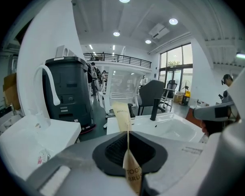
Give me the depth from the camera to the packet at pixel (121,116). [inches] Approximately 5.1 in.
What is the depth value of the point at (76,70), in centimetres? I'd say 59.0 cm.
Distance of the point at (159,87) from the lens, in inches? Maybe 30.6 in.
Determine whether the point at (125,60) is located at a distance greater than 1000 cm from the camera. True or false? false
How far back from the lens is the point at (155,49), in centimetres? I'd say 400.7 cm.
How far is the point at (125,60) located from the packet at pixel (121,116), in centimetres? Straight line: 615.3 cm.
